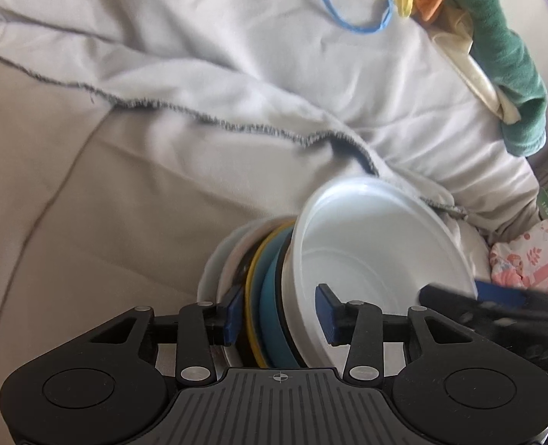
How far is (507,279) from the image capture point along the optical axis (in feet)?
1.727

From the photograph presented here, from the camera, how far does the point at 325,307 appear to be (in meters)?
0.115

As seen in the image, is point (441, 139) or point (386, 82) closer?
point (386, 82)

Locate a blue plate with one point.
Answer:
(273, 313)

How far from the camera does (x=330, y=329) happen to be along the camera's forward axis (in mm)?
102

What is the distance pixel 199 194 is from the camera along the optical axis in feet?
0.886

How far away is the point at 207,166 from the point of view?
297 mm

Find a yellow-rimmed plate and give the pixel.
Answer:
(254, 294)

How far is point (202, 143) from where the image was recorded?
1.027ft

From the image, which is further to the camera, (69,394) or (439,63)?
(439,63)

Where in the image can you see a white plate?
(217, 271)

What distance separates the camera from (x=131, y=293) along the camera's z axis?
0.629 ft

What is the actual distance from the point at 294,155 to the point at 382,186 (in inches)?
9.22

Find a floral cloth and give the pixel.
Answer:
[535, 256]

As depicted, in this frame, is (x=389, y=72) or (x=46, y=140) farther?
(x=389, y=72)

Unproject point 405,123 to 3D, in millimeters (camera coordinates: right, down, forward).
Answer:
(255, -193, 490)

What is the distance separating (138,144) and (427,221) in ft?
0.918

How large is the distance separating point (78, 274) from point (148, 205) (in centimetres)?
9.0

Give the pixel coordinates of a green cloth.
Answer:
(508, 65)

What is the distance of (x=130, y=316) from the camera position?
8.6 centimetres

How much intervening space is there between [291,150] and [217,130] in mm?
107

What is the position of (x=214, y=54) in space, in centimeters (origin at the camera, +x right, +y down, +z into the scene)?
(-9.2, -25.5, 37.5)

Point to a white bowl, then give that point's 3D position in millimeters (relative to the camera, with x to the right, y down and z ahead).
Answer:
(374, 252), at (70, 21, 190)
